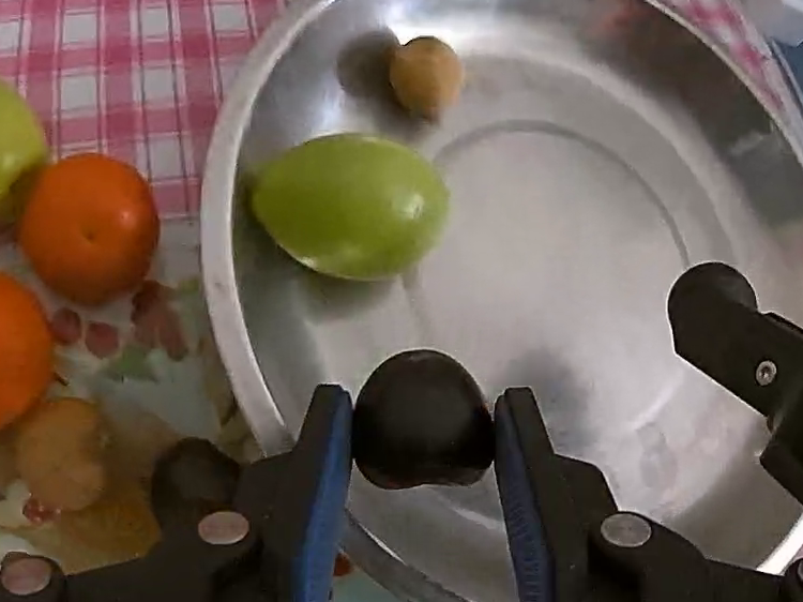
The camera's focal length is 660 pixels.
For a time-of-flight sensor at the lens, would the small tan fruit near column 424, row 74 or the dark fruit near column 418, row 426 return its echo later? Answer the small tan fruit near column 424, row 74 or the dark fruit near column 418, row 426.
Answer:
the small tan fruit
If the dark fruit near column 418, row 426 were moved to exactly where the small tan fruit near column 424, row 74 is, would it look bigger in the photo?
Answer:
no
